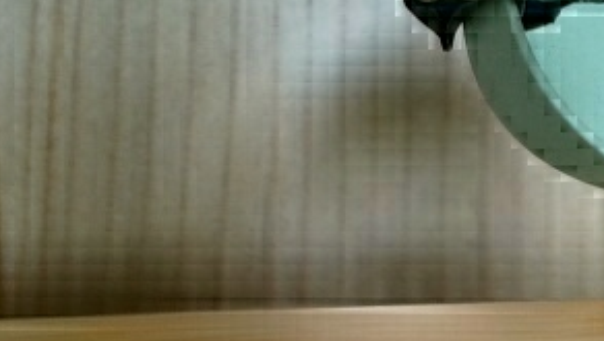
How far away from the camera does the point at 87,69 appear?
333 millimetres

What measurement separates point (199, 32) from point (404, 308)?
182 mm

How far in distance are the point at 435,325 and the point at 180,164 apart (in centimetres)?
16.0

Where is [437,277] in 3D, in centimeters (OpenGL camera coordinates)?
(7.4, -5.9, -34.5)

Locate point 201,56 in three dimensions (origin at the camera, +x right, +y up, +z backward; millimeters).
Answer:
(-52, 60, -339)

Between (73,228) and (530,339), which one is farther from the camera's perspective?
(73,228)

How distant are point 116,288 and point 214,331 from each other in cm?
11.3

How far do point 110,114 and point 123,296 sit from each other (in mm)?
93

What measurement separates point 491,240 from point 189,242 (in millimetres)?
163

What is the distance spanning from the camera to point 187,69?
0.338m

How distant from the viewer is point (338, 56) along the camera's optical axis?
1.131 feet

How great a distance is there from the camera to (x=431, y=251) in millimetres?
345

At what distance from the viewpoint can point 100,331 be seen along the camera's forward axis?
0.783 feet

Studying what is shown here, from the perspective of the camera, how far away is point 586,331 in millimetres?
250

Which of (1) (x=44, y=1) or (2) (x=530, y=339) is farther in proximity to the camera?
(1) (x=44, y=1)

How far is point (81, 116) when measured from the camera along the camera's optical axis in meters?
0.333

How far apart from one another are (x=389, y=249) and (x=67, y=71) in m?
0.191

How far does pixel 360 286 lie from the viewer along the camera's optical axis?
0.344 m

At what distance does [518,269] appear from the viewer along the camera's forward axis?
0.347 meters

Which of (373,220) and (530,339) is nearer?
(530,339)

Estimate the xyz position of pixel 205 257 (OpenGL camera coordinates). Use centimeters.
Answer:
(-5.0, -4.5, -34.0)
